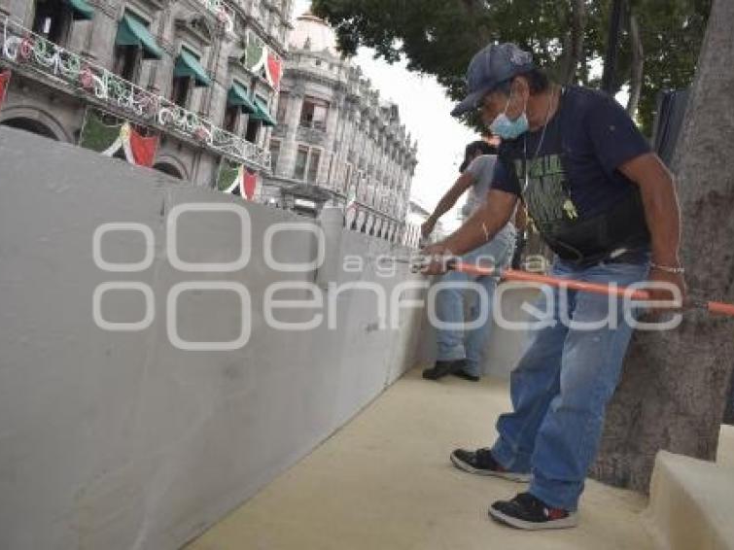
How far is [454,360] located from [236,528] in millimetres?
3120

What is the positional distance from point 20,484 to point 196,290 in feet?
1.88

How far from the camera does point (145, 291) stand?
1326 millimetres

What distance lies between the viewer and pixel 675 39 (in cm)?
1163

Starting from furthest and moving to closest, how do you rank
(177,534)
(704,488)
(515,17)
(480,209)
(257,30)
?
(257,30)
(515,17)
(480,209)
(704,488)
(177,534)

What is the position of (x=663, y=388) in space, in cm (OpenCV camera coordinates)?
(131, 50, 284)

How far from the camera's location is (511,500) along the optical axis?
7.34ft

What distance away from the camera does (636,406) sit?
2905 millimetres

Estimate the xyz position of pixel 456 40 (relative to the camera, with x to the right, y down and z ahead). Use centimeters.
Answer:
(140, -368, 1003)

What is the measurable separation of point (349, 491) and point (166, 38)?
2339cm

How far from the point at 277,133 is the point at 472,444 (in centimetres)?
3820

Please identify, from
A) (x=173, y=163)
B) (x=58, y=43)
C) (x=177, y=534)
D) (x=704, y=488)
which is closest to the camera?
(x=177, y=534)

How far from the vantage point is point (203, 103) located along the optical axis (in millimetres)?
25786

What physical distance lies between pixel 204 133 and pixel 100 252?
2467cm

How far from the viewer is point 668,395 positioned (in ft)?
9.28

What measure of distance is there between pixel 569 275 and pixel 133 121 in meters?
20.4

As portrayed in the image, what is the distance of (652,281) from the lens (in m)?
2.16

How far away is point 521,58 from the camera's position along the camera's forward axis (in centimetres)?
228

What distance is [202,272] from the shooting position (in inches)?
60.1

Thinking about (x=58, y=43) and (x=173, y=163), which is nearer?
(x=58, y=43)

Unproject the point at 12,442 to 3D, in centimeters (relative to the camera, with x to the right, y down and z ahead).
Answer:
(-58, 27, 105)

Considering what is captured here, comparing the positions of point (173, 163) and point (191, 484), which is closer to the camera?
point (191, 484)

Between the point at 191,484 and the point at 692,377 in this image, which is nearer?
the point at 191,484
